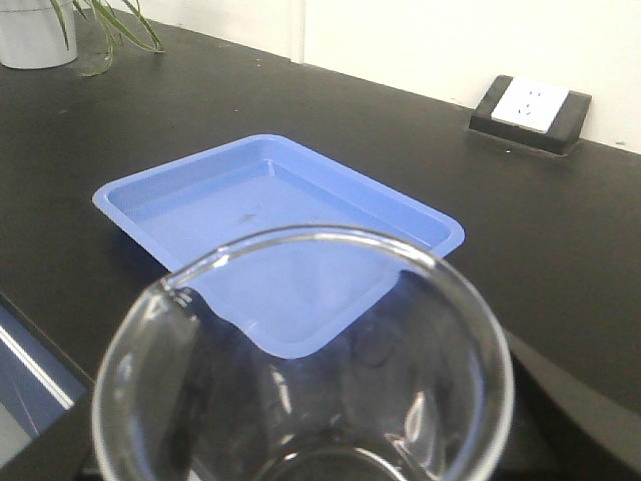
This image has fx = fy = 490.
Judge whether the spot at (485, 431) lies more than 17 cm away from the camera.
no
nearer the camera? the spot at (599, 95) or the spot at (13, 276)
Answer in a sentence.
Weighing the spot at (599, 95) against the spot at (13, 276) for camera distance, the nearer is the spot at (13, 276).
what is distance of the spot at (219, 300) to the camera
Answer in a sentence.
The camera sees the spot at (219, 300) at a depth of 11 cm.
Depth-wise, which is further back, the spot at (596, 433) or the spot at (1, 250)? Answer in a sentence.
In this photo, of the spot at (596, 433) and the spot at (1, 250), the more distant one is the spot at (1, 250).
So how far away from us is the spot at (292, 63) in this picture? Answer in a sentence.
From where the picture was taken, the spot at (292, 63) is about 104 cm away.
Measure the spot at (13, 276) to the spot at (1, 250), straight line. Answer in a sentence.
A string stretched from the spot at (13, 276) to the spot at (1, 250) would measure 5 cm.
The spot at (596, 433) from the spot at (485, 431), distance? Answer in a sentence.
The actual distance between the spot at (596, 433) and the spot at (485, 431) is close to 2 cm.
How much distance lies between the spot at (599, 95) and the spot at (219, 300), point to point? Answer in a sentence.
The Euclidean distance from the spot at (599, 95) to the spot at (219, 300) measures 80 cm.
